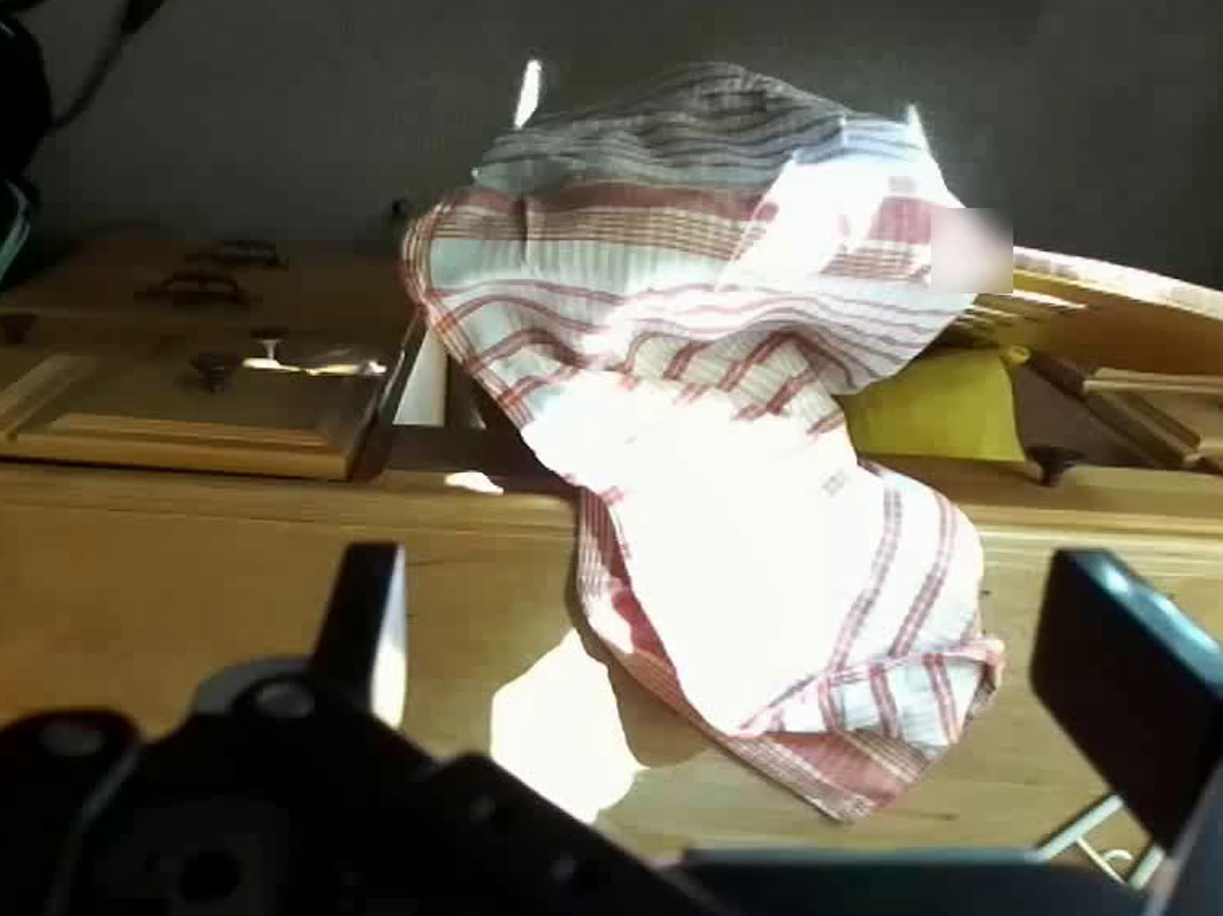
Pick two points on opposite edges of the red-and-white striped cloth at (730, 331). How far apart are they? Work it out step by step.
Physical span ≈ 37.2 cm
Endpoints: (609, 106), (951, 743)
Apparent span = √((951 - 609)² + (743 - 106)²) = 723 px
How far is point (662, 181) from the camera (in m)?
0.523
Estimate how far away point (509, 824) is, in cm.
9.0
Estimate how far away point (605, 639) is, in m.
0.604
